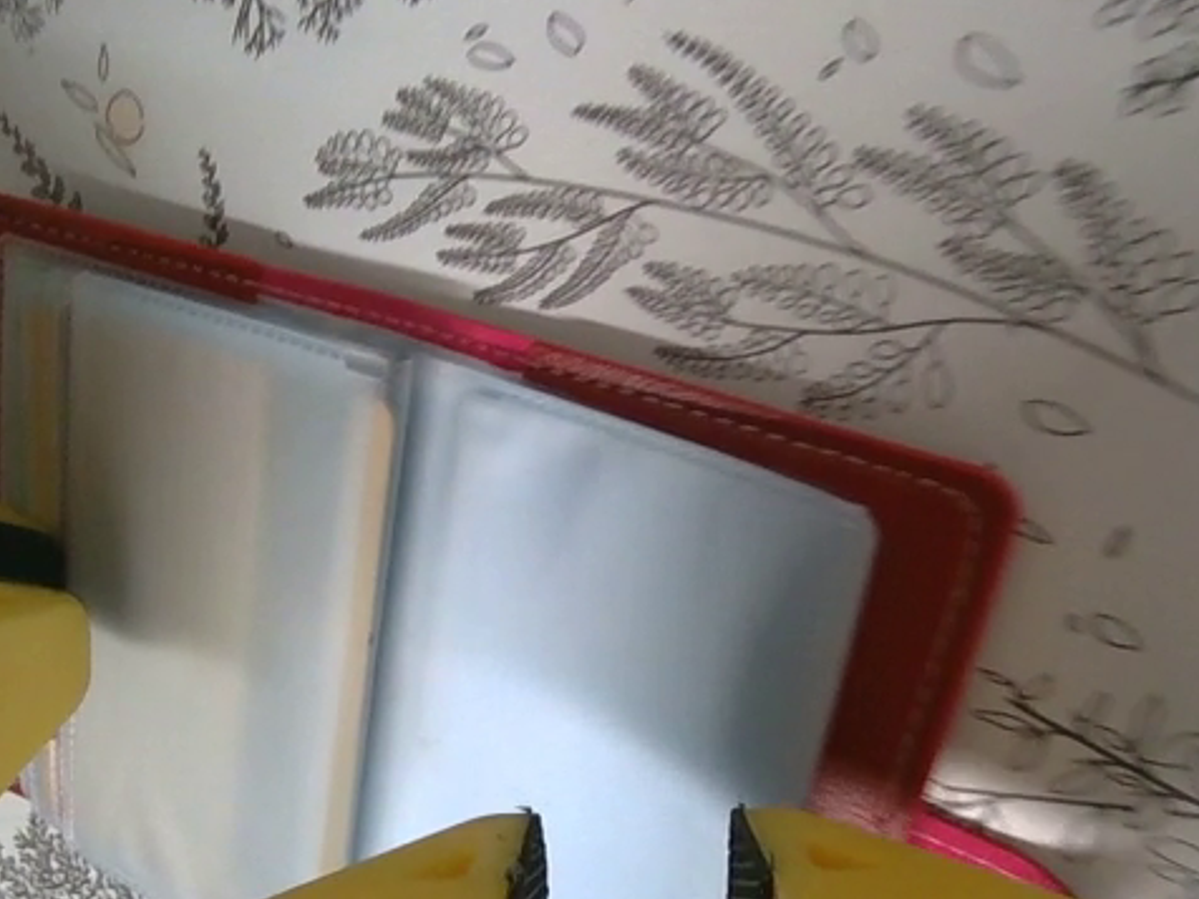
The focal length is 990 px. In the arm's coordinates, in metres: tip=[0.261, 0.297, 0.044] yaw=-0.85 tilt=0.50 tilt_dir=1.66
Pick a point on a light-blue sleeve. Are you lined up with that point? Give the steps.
Light-blue sleeve: at (620, 633)
Where the gripper would land: (714, 762)
Offset right in the picture ≈ -0.012 m
Offset up in the picture ≈ 0.014 m
Picture right, in the arm's axes = (cos(yaw), sin(yaw)) = (cos(-0.85), sin(-0.85)) = (0.660, -0.751)
Picture up, in the arm's axes = (-sin(yaw), cos(yaw)) = (0.751, 0.660)
Move = offset right × picture right + offset up × picture up = -0.012 × (0.660, -0.751) + 0.014 × (0.751, 0.660) = (0.003, 0.018) m
Goal = tip + move = (0.261, 0.297) + (0.003, 0.018) = (0.264, 0.315) m
Distance to move = √(0.003² + 0.018²) = 0.018 m
Lined up (within 0.02 m)? 0.018 < 0.02, so yes
